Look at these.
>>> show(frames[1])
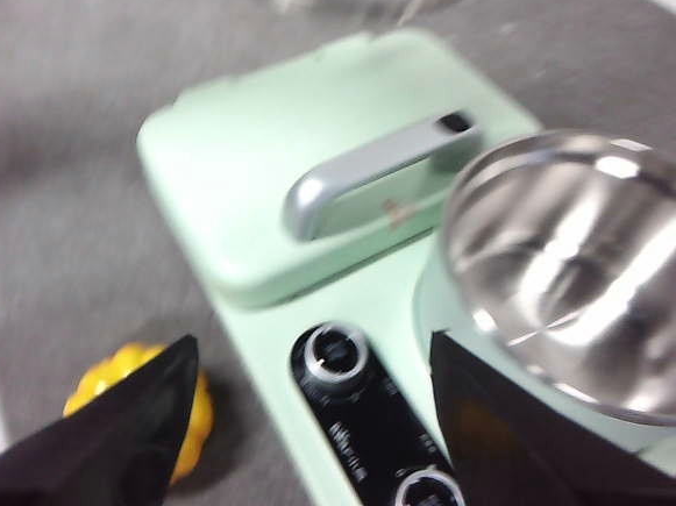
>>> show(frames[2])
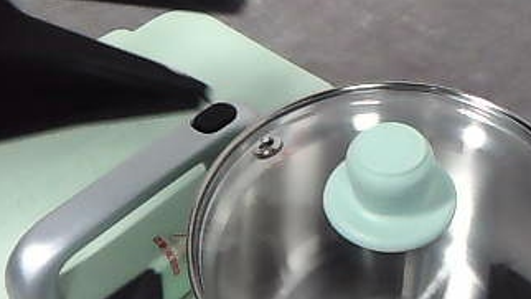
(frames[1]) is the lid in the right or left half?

Left

